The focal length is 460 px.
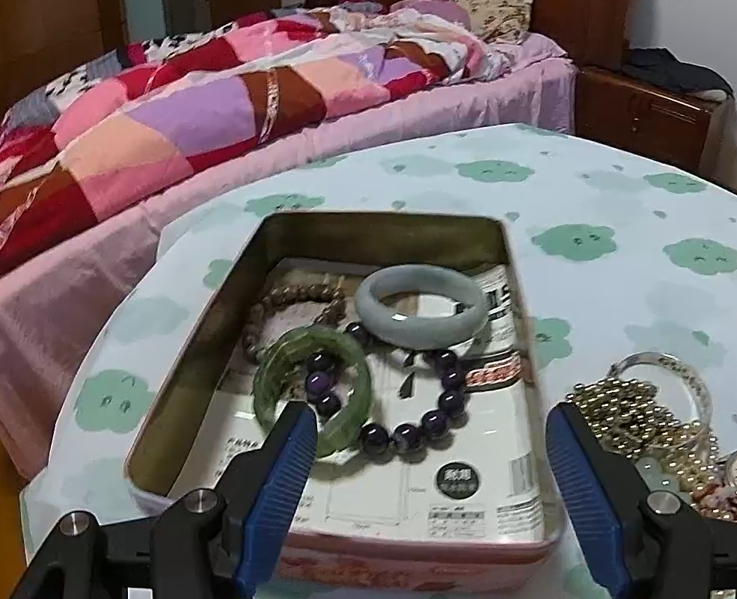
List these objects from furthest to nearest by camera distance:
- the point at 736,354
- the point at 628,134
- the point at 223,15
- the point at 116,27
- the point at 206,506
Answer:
the point at 223,15 → the point at 116,27 → the point at 628,134 → the point at 736,354 → the point at 206,506

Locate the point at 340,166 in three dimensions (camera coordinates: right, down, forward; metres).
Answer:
(-0.029, -0.125, 0.422)

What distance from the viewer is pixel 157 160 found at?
2.490 ft

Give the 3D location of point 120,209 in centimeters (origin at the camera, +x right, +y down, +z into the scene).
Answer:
(-44.7, -15.5, 72.4)

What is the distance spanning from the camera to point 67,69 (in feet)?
7.340

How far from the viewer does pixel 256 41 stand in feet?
3.708

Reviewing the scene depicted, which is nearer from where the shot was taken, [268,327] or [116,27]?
[268,327]

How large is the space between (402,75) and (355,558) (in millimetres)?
1214

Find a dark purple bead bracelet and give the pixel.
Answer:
[447, 412]

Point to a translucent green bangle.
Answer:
(275,375)

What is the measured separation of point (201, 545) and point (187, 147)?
0.855 metres

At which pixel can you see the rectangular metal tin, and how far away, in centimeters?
[425,554], 12.1 centimeters

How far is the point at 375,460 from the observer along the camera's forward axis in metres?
0.192

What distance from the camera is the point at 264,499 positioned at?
82mm

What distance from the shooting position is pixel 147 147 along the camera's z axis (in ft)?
2.467

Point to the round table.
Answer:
(687, 224)

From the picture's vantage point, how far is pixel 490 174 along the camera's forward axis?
0.392 m

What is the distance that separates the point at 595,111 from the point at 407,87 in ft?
2.556

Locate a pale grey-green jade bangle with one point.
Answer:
(380, 310)

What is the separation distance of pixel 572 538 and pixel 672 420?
0.080m

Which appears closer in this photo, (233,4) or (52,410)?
(52,410)

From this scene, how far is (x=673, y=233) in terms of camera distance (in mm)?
305
